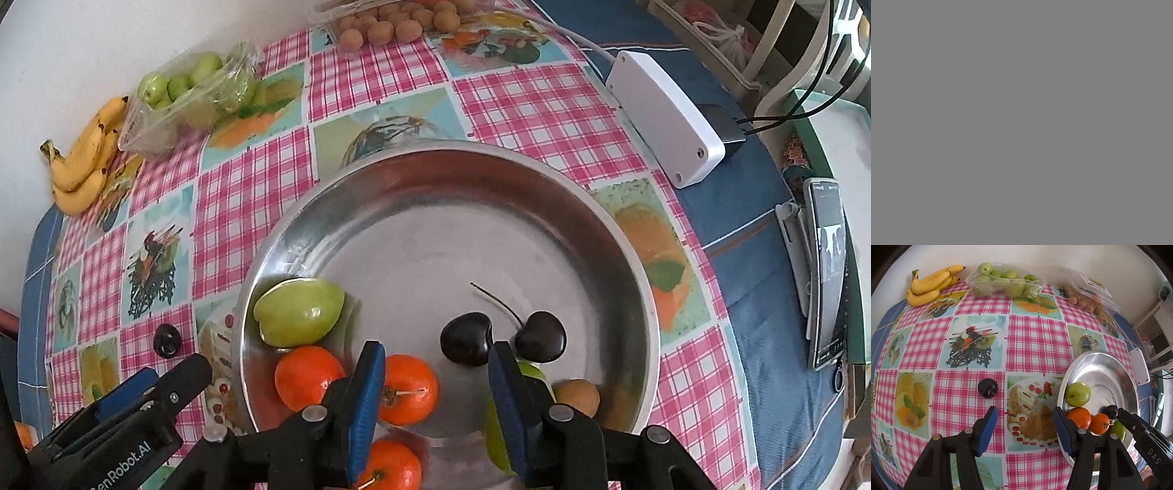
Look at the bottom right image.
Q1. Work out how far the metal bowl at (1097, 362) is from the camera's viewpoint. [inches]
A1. 7.6 in

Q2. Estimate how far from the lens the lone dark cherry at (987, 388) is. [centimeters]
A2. 14.4 cm

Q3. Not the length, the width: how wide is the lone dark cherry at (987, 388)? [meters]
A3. 0.027 m

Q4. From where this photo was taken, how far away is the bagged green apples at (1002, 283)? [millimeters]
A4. 174 mm

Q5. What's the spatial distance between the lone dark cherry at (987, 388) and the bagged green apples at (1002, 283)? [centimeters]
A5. 20.7 cm

